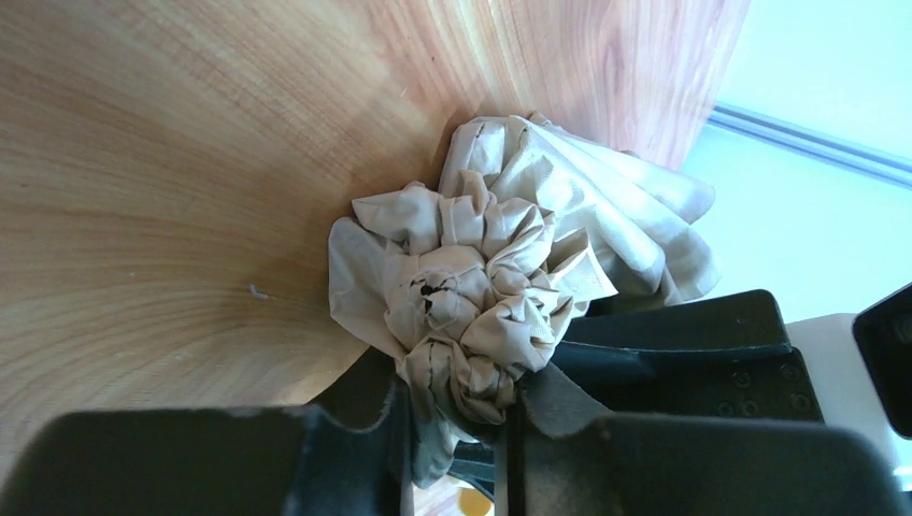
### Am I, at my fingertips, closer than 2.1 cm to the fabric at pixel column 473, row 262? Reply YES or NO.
NO.

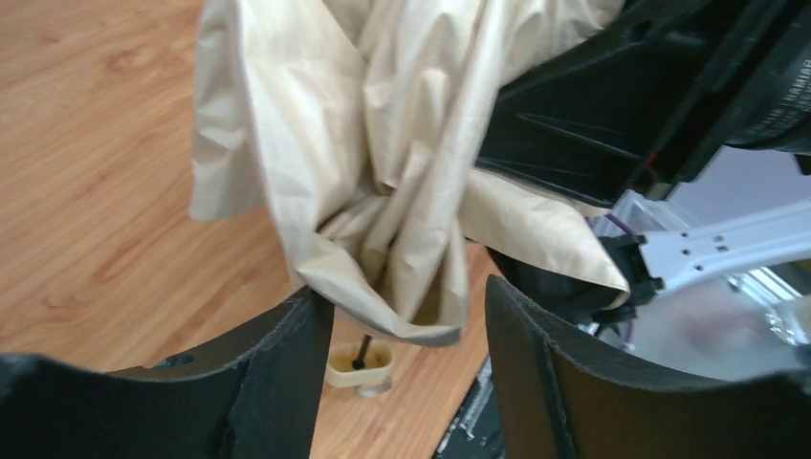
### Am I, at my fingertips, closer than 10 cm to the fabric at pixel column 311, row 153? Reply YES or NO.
YES.

